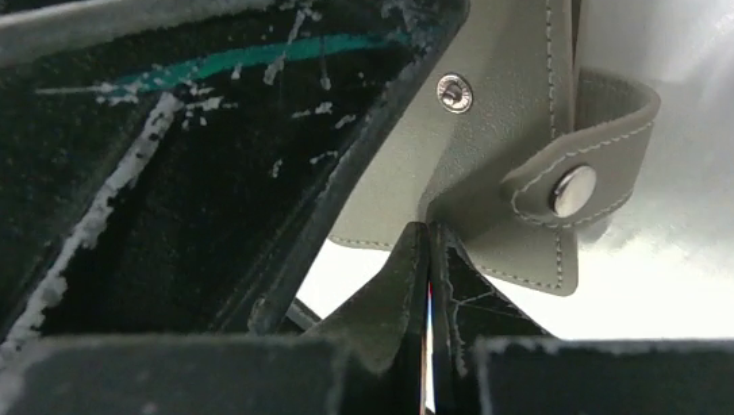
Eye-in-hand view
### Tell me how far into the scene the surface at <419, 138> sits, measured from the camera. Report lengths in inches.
5.2 inches

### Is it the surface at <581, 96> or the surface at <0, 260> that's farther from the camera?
the surface at <581, 96>

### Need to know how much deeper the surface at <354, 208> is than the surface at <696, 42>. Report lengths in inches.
2.3 inches

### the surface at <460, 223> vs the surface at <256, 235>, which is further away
the surface at <460, 223>

